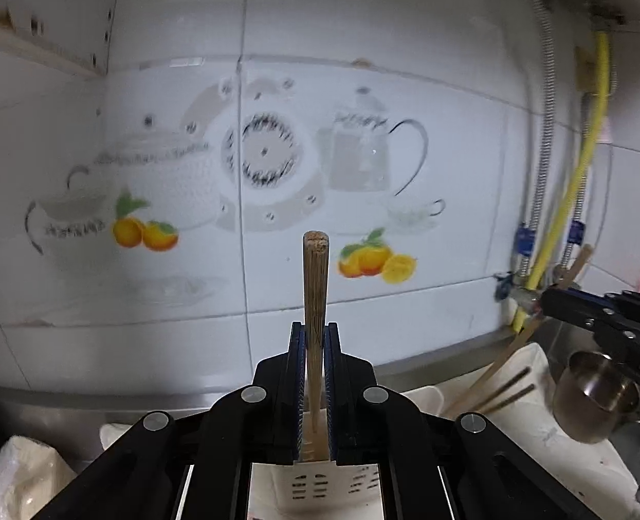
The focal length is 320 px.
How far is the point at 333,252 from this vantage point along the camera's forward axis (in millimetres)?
329

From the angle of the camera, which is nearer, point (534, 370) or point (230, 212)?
point (230, 212)

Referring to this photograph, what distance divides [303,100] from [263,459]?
276mm

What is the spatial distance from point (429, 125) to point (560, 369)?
0.601 m

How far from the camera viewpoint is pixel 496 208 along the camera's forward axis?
38.1 centimetres

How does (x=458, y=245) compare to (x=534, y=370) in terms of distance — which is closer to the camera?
(x=458, y=245)

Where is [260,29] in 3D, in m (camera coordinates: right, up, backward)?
(-0.052, 0.204, -0.224)

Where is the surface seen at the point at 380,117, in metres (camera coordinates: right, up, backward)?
(0.060, 0.141, -0.289)

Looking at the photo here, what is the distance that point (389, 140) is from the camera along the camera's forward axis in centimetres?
30.1

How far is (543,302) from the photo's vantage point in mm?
165

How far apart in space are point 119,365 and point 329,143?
13.27 inches

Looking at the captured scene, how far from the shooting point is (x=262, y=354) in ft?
1.154

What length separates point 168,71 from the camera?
0.215 m

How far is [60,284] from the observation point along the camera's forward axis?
0.247 m

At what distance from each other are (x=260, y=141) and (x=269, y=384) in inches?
9.16

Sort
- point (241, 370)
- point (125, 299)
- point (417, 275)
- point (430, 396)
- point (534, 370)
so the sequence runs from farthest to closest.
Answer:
point (534, 370) → point (417, 275) → point (241, 370) → point (430, 396) → point (125, 299)

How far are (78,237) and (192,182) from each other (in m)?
0.130

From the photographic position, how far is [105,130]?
0.704 ft

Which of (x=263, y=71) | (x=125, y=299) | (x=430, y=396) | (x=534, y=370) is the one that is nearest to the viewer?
(x=263, y=71)

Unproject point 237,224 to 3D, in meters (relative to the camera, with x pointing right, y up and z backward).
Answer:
(-0.077, 0.033, -0.287)

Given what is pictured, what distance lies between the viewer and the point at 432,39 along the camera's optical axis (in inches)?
10.62

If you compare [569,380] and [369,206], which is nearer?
[369,206]

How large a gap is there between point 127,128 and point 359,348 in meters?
0.358
